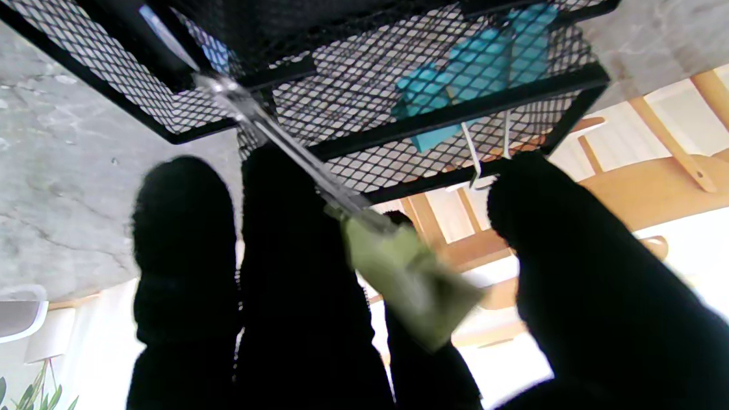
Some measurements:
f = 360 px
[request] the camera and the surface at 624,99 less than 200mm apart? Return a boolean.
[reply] false
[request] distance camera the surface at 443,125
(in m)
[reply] approx. 0.092m
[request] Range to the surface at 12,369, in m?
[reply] approx. 0.474m
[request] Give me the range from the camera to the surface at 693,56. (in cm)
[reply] approx. 27.9cm
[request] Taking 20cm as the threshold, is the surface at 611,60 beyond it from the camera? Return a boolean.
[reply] true
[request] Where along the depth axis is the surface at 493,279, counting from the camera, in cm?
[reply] approx. 31.3cm
